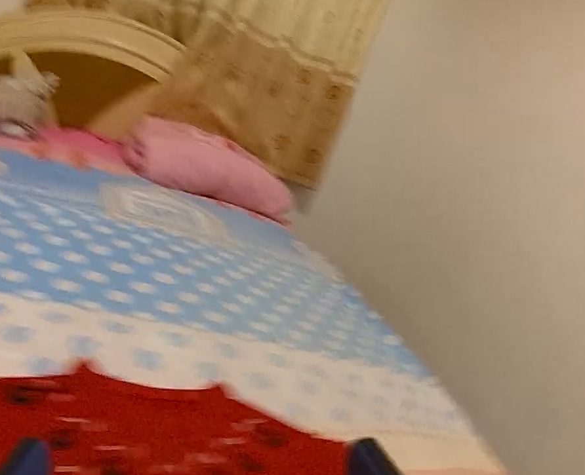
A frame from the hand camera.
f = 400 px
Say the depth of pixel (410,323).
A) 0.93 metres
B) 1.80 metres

B

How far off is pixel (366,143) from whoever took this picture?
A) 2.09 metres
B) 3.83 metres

A

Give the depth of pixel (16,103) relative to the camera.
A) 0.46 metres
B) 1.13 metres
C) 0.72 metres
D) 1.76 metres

B

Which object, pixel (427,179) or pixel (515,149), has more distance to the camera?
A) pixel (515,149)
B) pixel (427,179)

B

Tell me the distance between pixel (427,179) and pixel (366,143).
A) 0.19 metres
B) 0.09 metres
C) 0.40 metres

C

